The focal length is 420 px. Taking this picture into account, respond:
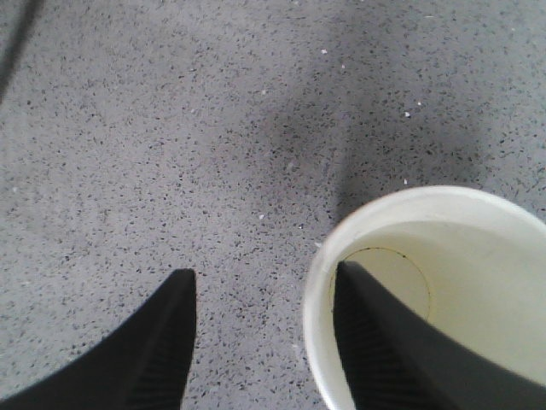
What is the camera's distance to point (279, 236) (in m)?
0.266

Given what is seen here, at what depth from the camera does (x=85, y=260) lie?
27.1cm

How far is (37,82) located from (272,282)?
0.213 metres

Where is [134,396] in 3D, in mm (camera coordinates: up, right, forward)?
(-32, -19, 65)

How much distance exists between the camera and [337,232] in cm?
13.7

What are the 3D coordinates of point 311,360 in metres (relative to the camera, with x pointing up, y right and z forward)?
(-0.053, 0.016, 0.131)

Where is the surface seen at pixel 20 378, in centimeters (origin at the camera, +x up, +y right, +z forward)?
(-11.7, -14.7, 26.1)

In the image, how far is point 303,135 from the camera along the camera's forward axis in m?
0.277

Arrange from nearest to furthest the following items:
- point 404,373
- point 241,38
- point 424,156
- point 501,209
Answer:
point 404,373 → point 501,209 → point 424,156 → point 241,38

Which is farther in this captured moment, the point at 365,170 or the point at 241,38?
the point at 241,38

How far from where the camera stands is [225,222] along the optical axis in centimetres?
27.1

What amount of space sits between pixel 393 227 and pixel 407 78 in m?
0.129

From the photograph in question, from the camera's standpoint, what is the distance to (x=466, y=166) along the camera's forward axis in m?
0.261

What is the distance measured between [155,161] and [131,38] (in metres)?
0.093

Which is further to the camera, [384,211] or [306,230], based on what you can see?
[306,230]

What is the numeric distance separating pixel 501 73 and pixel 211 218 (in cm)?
20.7

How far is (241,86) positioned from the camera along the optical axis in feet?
0.950

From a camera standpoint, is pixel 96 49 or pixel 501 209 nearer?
pixel 501 209

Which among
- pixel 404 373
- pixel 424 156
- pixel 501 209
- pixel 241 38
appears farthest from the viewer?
pixel 241 38

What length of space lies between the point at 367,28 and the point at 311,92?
0.187 ft

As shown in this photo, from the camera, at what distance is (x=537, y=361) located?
0.149 meters

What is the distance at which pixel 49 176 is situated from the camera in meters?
0.284

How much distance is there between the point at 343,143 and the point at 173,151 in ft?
0.366
